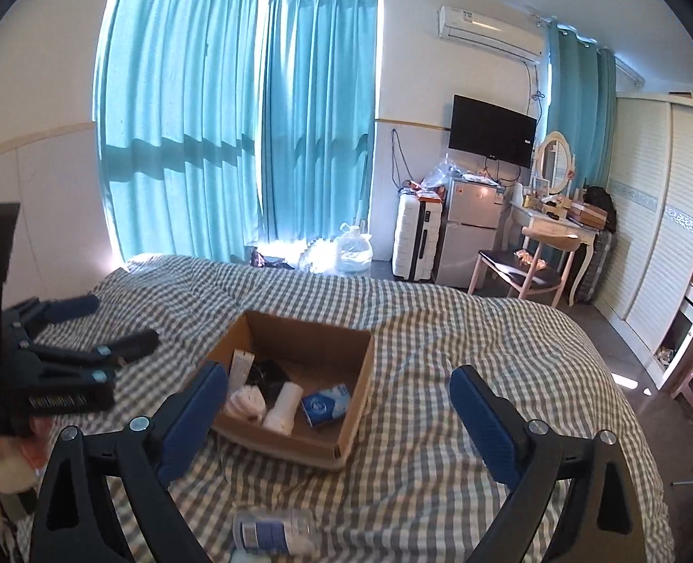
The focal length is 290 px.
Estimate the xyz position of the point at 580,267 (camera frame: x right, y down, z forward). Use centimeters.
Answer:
(200.5, -12.3, 185.4)

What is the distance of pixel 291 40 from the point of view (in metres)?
1.667

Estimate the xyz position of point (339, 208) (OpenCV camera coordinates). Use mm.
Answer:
(-58, -618, 2386)

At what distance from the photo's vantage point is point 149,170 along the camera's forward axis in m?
0.976

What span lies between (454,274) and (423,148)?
99.5 centimetres

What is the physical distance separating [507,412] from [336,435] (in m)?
0.347

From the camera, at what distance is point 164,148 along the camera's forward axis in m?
1.027

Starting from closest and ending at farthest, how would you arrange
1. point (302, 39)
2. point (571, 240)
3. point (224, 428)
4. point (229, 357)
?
1. point (224, 428)
2. point (229, 357)
3. point (571, 240)
4. point (302, 39)

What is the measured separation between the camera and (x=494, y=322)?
0.607 metres

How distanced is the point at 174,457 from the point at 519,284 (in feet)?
5.227

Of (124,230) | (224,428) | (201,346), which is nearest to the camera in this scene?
(224,428)

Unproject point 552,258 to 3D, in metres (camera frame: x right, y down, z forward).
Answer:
(1.873, -0.209, 2.111)

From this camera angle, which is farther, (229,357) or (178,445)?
(229,357)

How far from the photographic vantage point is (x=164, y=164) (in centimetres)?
106.4

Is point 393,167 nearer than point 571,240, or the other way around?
point 571,240

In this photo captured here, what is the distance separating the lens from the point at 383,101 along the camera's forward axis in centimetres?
186.2

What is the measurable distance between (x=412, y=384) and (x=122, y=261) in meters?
1.086

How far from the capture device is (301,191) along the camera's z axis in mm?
2313

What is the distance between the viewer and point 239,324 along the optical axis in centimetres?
43.7

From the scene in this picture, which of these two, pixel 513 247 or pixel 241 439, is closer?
pixel 241 439

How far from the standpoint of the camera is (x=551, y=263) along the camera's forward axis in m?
2.090

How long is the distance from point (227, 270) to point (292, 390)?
47.4 cm

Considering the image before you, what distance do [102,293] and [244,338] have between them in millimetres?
524
